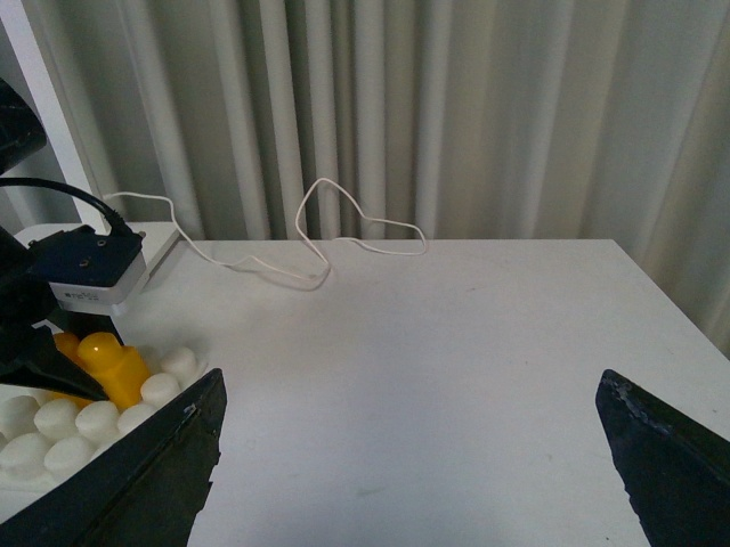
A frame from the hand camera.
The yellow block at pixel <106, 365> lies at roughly 29.6 cm from the camera.
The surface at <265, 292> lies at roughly 49.1 cm from the camera.
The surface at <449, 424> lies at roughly 33.6 cm from the camera.
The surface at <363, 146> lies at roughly 55.5 cm from the camera.
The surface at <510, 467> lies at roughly 30.4 cm from the camera.
